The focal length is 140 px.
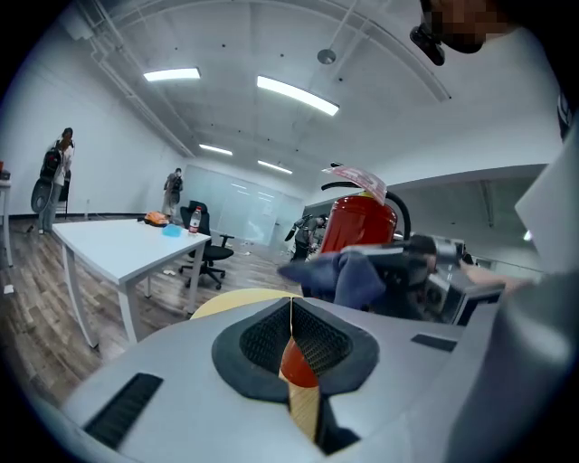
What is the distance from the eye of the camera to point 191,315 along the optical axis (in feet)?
3.39

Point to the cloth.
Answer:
[339,270]

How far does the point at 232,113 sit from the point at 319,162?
3.52m

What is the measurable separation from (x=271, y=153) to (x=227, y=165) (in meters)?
1.96

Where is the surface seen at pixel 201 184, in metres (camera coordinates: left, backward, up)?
(3.672, -4.916, 1.916)

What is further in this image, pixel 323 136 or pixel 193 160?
pixel 193 160

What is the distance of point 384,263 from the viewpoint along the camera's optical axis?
12.5 cm

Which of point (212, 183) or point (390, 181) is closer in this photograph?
point (390, 181)

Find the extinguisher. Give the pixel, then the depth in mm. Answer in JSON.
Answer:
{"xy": [356, 226], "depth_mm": 210}

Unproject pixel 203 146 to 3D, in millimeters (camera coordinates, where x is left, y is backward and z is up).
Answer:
(3057, -3865, 2999)

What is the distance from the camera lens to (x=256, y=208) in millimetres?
5507

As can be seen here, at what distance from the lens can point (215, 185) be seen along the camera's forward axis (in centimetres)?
507.4

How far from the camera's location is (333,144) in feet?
11.74

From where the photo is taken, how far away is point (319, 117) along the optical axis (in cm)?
270.2

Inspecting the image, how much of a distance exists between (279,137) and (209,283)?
464.6 cm

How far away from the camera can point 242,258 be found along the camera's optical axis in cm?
324.4

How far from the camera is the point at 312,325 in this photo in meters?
0.08

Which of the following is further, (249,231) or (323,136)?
(249,231)

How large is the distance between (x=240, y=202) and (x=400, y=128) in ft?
18.04
